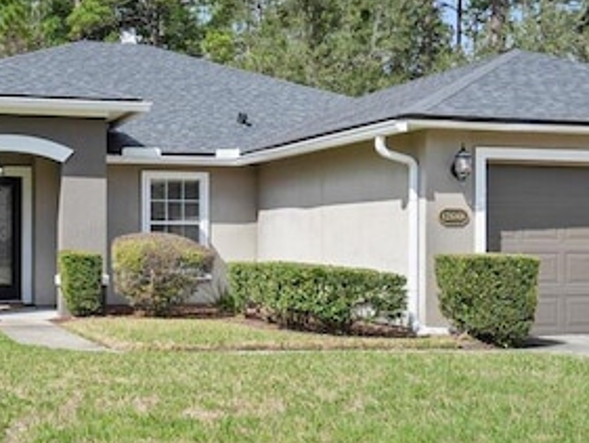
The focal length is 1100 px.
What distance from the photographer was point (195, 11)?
127ft

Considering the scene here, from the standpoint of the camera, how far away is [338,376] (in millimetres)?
9731

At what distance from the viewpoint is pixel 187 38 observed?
3857 centimetres

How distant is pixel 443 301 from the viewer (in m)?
13.4

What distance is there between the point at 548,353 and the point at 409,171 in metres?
3.20

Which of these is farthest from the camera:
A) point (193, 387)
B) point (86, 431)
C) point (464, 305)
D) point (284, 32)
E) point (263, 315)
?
point (284, 32)

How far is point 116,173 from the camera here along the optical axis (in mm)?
18243

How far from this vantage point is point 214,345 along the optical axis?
1215 cm

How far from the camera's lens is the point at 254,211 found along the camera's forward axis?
63.2 feet

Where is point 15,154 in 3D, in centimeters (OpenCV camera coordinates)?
(-453, -109, 1761)

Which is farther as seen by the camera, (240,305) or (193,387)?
(240,305)

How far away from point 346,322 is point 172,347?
2.86 metres

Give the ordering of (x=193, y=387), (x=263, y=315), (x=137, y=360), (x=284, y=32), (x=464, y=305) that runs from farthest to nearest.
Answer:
(x=284, y=32) → (x=263, y=315) → (x=464, y=305) → (x=137, y=360) → (x=193, y=387)

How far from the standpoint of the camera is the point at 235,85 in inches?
875

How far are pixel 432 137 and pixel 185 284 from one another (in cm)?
455

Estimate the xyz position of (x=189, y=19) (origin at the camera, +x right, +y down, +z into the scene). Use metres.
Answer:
(-3.74, -7.18, 38.69)

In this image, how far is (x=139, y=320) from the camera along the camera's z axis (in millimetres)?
15258

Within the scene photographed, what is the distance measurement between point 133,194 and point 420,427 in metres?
11.3

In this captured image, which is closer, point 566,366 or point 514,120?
point 566,366

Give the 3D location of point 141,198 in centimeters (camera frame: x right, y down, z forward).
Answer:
(-257, -39, 1831)

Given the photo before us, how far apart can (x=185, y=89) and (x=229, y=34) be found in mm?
15135

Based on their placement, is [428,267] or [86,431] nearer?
[86,431]

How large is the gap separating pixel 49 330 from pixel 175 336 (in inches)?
88.3
